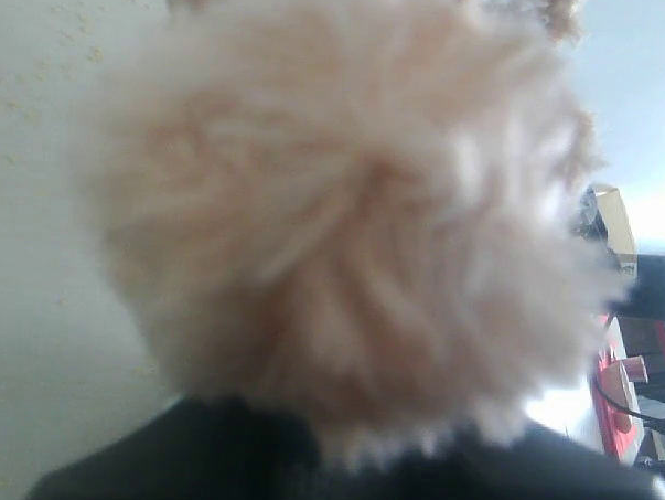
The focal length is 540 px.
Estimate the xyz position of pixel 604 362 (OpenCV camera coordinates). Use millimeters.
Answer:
(670, 276, 1366)

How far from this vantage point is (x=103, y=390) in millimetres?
219

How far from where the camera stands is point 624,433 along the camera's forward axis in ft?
4.543

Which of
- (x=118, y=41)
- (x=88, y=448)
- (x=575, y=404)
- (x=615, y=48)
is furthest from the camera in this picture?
(x=575, y=404)

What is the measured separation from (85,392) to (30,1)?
0.161m

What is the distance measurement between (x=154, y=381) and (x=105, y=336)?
1.24 inches

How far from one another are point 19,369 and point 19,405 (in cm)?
1.2

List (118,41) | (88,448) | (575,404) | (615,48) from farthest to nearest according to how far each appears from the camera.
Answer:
(575,404) > (615,48) > (118,41) > (88,448)

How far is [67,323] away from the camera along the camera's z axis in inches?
8.34

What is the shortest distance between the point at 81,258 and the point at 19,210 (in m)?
0.030

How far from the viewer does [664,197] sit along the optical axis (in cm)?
145.8

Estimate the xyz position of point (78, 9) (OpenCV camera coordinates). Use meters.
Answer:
(-0.115, -0.109, 0.243)

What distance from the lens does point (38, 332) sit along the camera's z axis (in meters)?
0.202

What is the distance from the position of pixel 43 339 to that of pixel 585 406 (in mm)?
1074

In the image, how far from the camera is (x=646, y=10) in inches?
25.39

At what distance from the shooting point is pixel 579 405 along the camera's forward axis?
1.022m

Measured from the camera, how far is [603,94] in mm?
861

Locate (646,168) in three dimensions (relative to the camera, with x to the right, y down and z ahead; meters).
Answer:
(0.702, -0.183, 1.220)

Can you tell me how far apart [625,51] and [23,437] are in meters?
0.813

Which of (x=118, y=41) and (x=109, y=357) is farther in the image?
(x=118, y=41)

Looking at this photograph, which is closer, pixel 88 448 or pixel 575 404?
pixel 88 448

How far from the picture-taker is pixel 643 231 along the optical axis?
1.833 metres

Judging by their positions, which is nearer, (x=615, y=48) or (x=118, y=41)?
(x=118, y=41)
